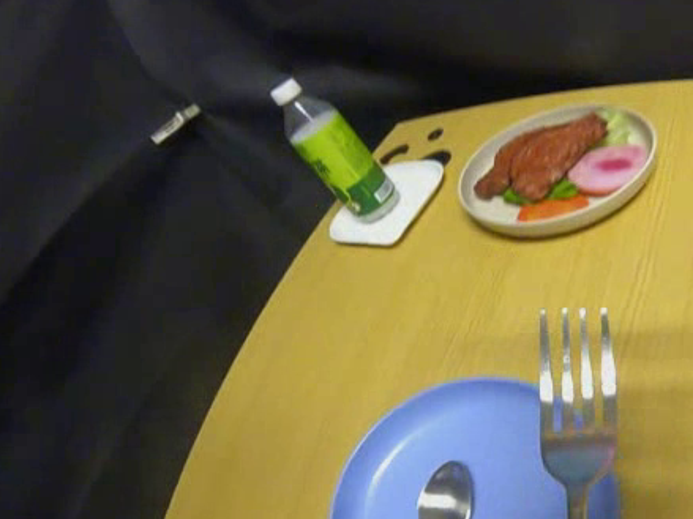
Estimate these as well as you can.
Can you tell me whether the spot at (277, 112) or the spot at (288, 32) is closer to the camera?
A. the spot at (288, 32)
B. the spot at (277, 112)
A.
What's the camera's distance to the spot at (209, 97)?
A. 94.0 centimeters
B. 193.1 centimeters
A.
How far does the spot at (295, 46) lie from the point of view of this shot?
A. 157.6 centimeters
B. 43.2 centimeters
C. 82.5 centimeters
C.
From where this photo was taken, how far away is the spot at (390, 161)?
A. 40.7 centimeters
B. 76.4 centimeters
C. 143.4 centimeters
B.
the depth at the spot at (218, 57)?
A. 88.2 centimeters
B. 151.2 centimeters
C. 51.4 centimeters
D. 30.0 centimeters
A.
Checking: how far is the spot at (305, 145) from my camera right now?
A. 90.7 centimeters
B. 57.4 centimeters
B.
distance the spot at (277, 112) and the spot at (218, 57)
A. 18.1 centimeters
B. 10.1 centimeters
A.
